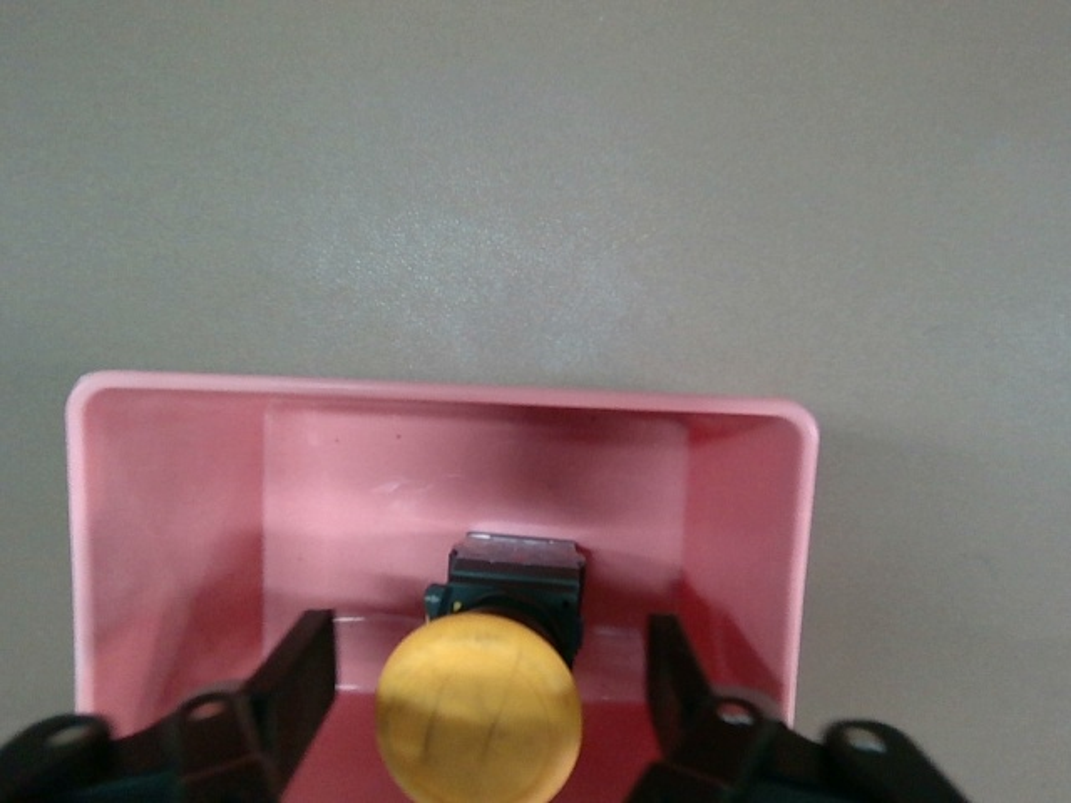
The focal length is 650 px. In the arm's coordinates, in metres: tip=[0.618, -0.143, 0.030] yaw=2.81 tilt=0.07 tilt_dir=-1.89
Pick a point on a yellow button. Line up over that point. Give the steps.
Yellow button: pixel (481, 713)
Where the gripper would land: (497, 639)
Error right in the picture ≈ 0.000 m
Error up in the picture ≈ 0.007 m (as if seen from straight overhead; perspective puts the point's pixel below the landing spot)
Picture right, in the arm's axes = (cos(yaw), sin(yaw)) = (cos(2.81), sin(2.81)) = (-0.946, 0.326)
Picture up, in the arm's axes = (-sin(yaw), cos(yaw)) = (-0.326, -0.946)
Move = error right × picture right + error up × picture up = 0.000 × (-0.946, 0.326) + 0.007 × (-0.326, -0.946) = (-0.002, -0.007) m
Goal = tip + move = (0.618, -0.143) + (-0.002, -0.007) = (0.616, -0.150) m
Distance to move = √((-0.002)² + (-0.007)²) = 0.007 m
Lined up before moving (within 0.02 m)? 0.007 < 0.02, so yes
